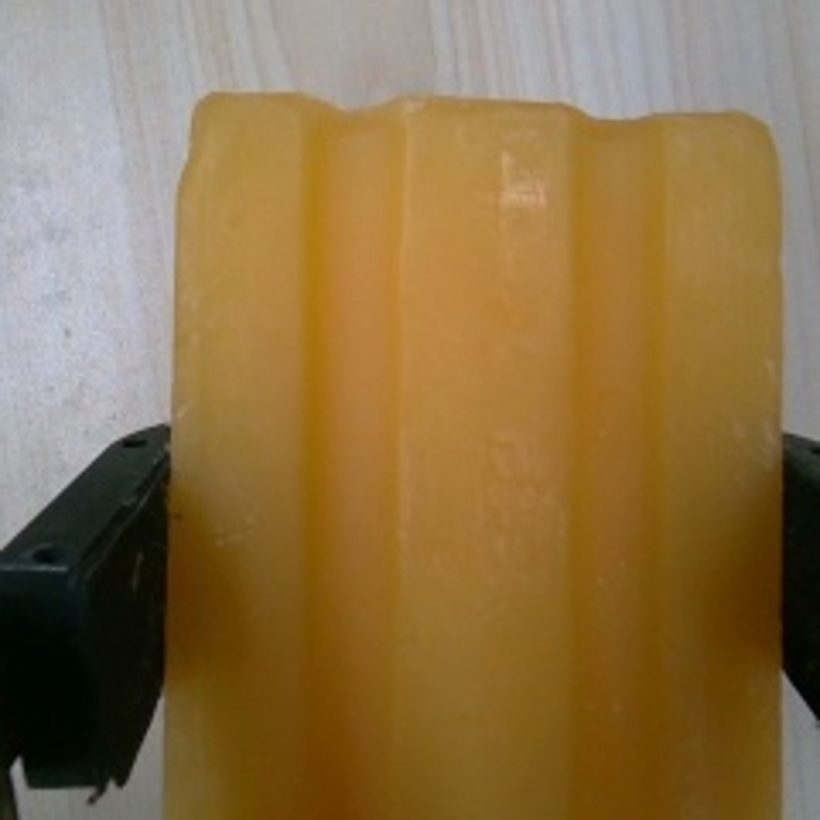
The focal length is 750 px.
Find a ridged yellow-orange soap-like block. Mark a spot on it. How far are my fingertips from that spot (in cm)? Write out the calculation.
Where the fingertips would meet: at (450, 452), depth ≈ 11.2 cm
Ridged yellow-orange soap-like block: at (476, 582), depth ≈ 7.7 cm
Forward = object depth - fingertip depth = 7.7 - 11.2 = -3.5 cm
Right of the fingertips ≈ 0.0 cm
Down from the fingertips ≈ 1.1 cm
Distance = sqrt(forward^2 + right^2 + down^2) = sqrt((-3.5)^2 + 0.0^2 + 1.1^2) = 3.7 cm
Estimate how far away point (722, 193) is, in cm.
8.0
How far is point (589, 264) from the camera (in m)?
0.080
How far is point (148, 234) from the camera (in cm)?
16.9
